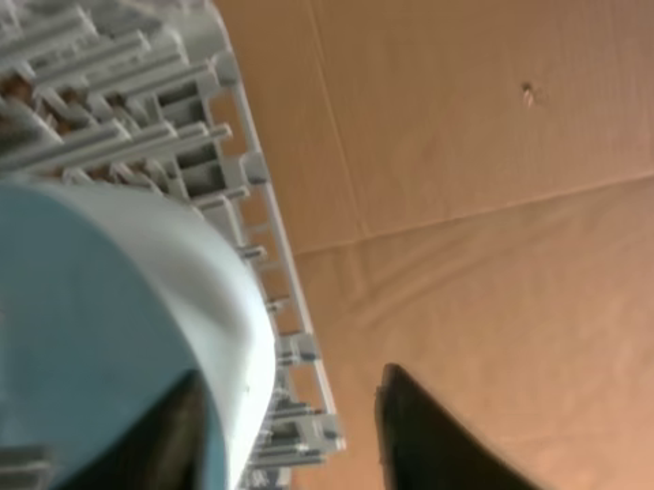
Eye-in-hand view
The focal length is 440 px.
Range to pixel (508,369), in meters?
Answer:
around 0.536 meters
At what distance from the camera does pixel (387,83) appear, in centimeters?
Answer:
around 47.5 centimeters
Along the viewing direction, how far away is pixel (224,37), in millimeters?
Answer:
around 399 millimeters
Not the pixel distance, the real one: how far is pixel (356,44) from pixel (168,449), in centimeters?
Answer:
around 46.9 centimeters
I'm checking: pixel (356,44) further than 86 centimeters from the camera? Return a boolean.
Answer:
false
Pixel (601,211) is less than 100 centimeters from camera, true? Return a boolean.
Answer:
true
